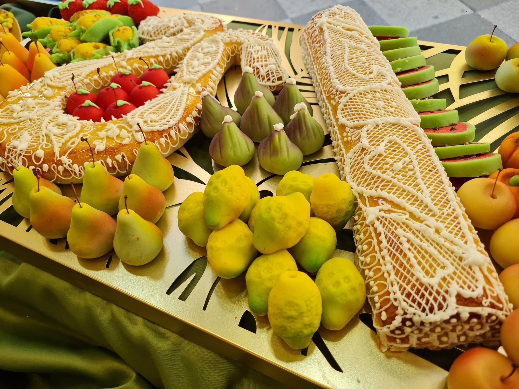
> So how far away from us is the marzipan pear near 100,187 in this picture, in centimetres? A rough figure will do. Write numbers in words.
thirty-four centimetres
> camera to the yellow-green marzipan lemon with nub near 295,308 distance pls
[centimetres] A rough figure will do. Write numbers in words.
twenty-seven centimetres
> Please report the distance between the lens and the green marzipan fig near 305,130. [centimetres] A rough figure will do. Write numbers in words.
thirty-nine centimetres
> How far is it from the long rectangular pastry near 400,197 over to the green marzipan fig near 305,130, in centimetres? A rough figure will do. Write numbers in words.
eleven centimetres
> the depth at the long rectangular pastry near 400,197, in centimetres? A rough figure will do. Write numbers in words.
thirty-one centimetres
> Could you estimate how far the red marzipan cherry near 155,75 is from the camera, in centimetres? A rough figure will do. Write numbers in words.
forty-six centimetres
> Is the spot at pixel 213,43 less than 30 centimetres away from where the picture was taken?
no
